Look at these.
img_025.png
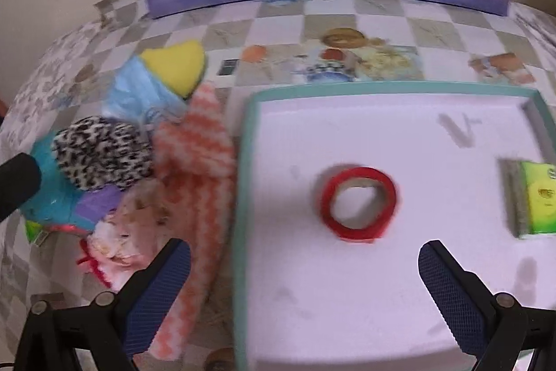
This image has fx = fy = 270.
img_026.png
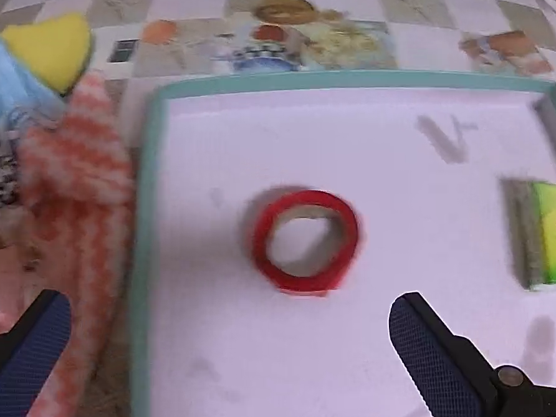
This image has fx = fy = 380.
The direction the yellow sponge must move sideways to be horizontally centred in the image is right.
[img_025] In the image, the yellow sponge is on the left.
